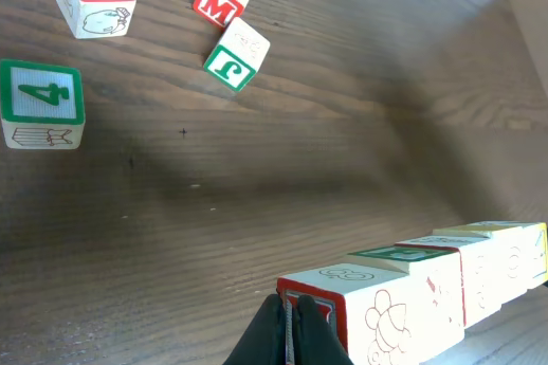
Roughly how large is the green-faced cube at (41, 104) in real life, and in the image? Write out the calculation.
Physical span: about 3.9 cm
Edges: (41, 64), (41, 148)
Apparent span = 148 - 64 = 84 px
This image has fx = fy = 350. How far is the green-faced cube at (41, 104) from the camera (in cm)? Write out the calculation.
Depth = focal length * physical span / apparent span = 350 * 3.9 / 84 = 16.2 cm
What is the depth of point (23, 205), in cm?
15.8
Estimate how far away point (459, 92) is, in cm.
47.6
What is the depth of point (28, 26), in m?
0.179
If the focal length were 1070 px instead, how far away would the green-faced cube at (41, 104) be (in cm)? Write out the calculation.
Depth = focal length * physical span / apparent span = 1070 * 3.9 / 84 = 49.7 cm
